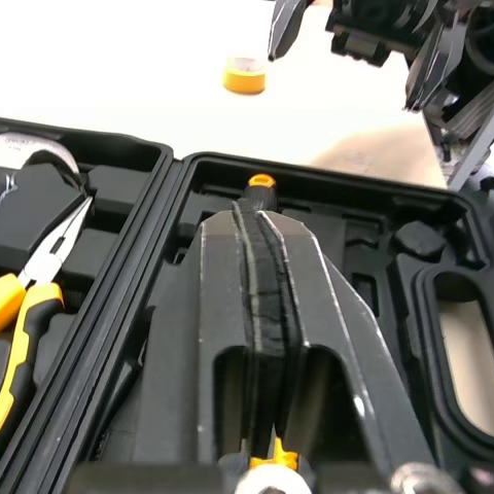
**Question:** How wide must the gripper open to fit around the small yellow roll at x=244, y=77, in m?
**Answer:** 0.047 meters

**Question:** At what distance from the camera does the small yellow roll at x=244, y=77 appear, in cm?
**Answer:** 43.2 centimeters

